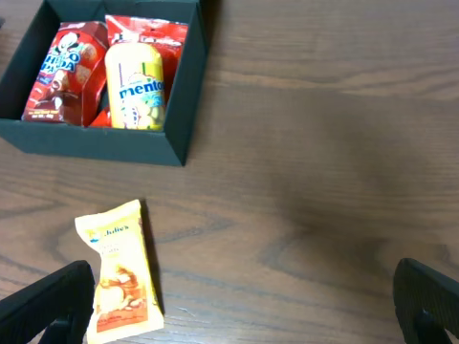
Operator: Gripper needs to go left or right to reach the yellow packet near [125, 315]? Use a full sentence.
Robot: From the hand's current position, the yellow packet near [125, 315] is to the left.
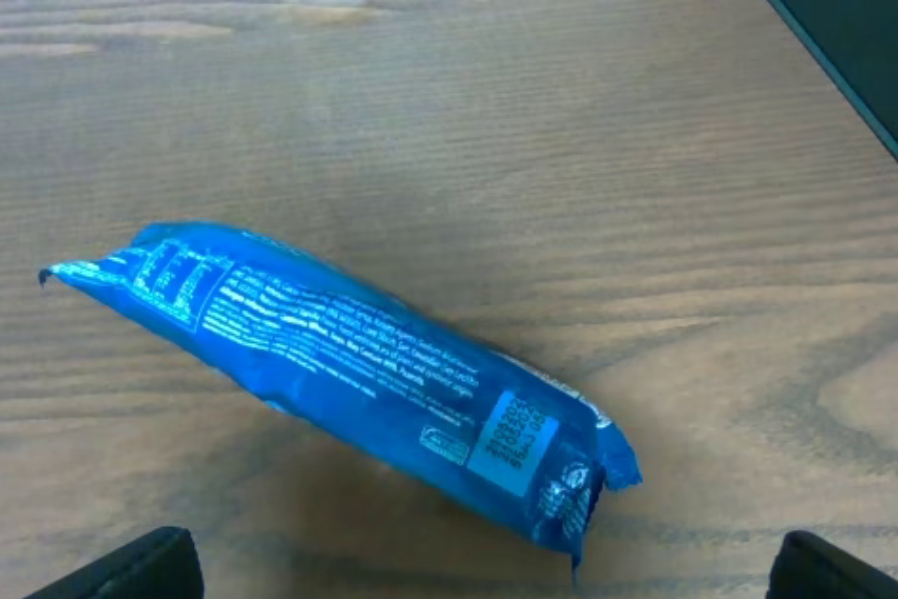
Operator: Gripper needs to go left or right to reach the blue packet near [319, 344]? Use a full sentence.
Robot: From the hand's current position, the blue packet near [319, 344] is to the left.
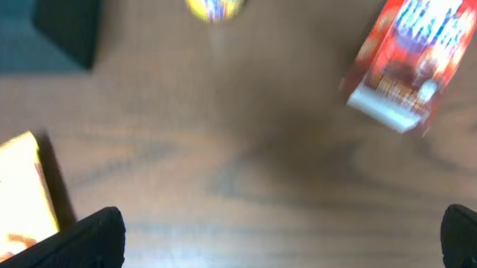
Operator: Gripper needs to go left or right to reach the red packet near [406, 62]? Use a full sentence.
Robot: From the hand's current position, the red packet near [406, 62] is to the right.
